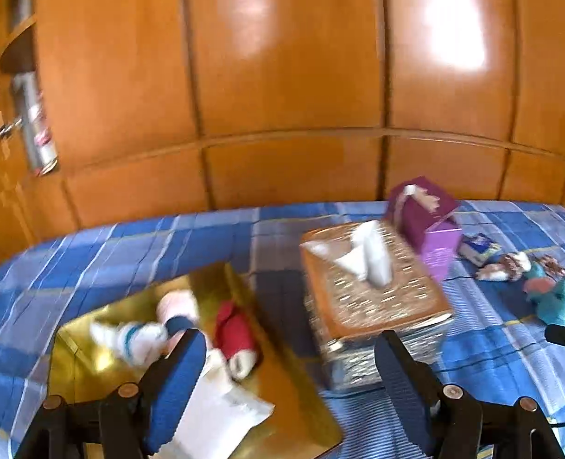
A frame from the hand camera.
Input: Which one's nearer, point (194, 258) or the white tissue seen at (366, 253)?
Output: The white tissue seen at (366, 253).
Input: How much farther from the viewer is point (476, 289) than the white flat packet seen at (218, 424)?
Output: 18.8cm.
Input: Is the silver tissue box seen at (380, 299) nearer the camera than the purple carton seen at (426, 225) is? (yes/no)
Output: Yes.
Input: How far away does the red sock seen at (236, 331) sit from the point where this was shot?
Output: 29.1cm.
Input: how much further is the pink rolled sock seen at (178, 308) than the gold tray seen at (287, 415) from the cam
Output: 9.2cm.
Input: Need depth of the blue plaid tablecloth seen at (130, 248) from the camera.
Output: 51.5cm.
